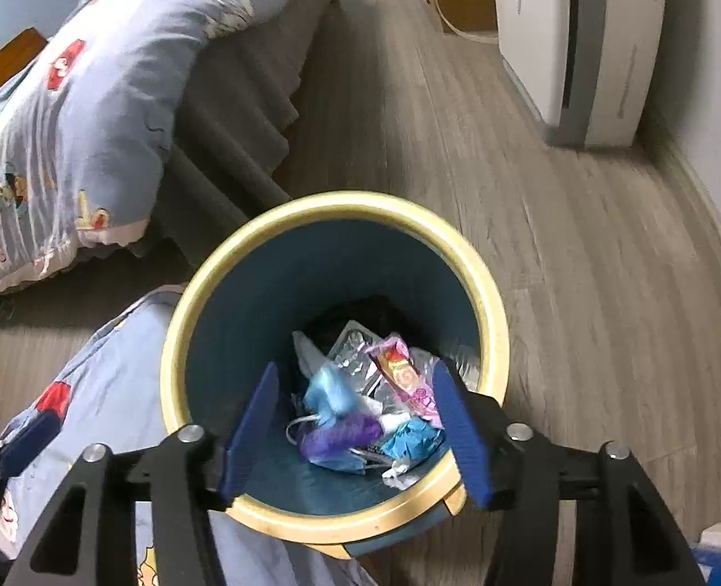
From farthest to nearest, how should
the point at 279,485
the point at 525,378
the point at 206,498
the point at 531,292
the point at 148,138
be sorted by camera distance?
the point at 531,292
the point at 525,378
the point at 279,485
the point at 148,138
the point at 206,498

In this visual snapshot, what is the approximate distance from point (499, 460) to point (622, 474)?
1.32 inches

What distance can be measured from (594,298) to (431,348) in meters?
0.284

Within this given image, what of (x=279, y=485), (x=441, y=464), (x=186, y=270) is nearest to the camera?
(x=441, y=464)

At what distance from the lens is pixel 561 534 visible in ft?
1.016

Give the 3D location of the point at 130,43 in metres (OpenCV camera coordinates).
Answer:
(-0.209, -0.225, 0.197)

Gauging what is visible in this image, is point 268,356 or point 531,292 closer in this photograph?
point 268,356

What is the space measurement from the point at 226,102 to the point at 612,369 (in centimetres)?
65.3

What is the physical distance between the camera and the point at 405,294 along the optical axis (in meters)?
0.357

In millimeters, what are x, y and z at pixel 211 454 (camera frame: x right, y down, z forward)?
(-36, 40, 72)

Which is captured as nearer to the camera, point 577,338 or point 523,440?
point 523,440

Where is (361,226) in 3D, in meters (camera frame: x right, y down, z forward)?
(0.001, -0.055, 0.283)

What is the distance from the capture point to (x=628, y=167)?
0.519m

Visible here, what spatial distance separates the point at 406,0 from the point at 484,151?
4.069 ft

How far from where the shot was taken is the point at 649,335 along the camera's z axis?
15.23 inches

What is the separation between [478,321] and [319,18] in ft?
4.044

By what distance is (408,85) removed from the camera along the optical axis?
2.573ft

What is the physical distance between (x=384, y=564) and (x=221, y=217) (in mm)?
510

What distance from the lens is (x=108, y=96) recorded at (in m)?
0.198

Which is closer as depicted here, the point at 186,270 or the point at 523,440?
the point at 523,440

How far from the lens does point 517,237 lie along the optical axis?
518 millimetres

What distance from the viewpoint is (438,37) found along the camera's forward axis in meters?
0.904

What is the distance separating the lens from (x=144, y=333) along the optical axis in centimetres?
30.1
